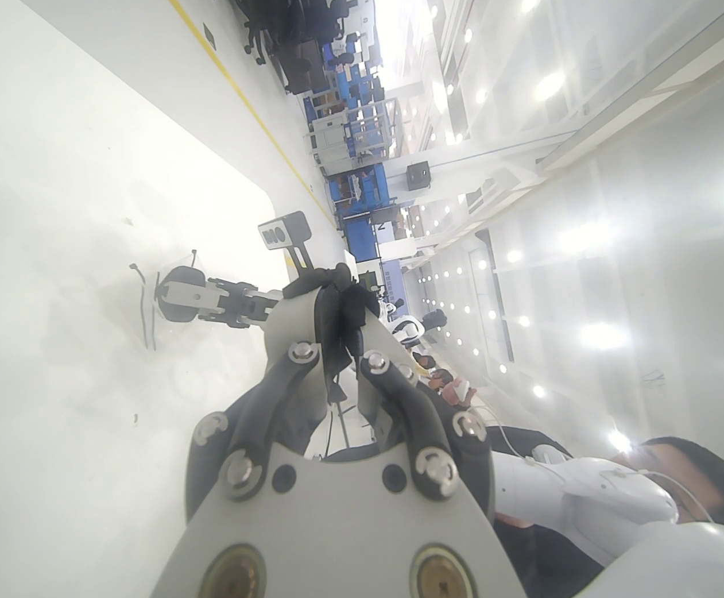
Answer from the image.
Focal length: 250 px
Prompt: Give me the range from the camera to point (456, 18). (in m) Reply in plain English.
Response: Point (456, 18) sits about 4.43m away.

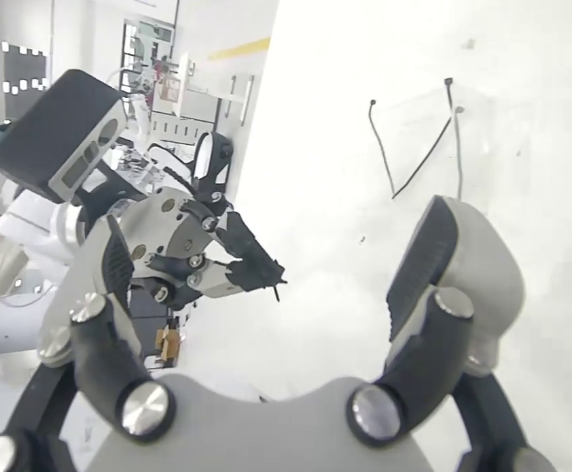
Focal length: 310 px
Prompt: Give me the range from the camera to point (296, 147). (in m) Reply in plain English.
Response: Point (296, 147) sits about 0.50m away.

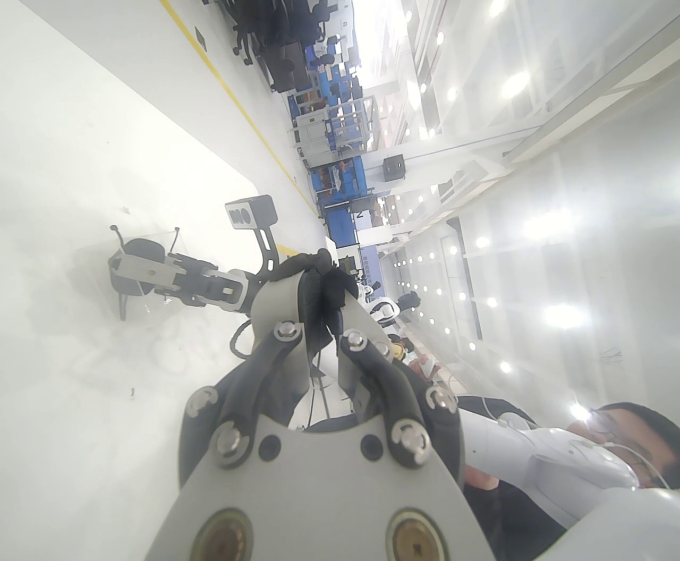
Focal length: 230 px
Prompt: Give me the range from the camera to point (242, 173). (in m) Reply in plain English.
Response: Point (242, 173) sits about 2.23m away.

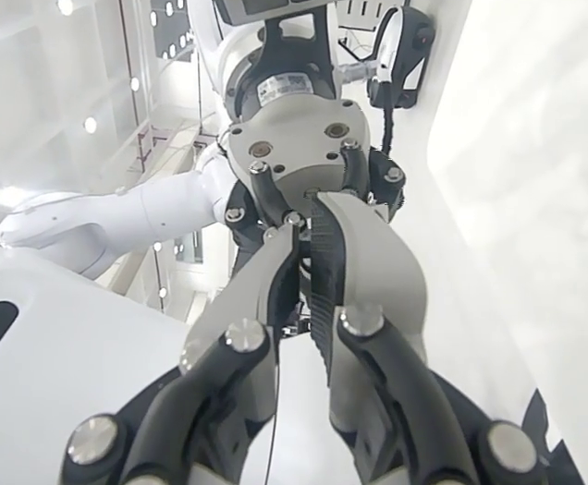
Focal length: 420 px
Prompt: Give me the range from the camera to point (407, 83). (in m) Reply in plain English.
Response: Point (407, 83) sits about 2.90m away.

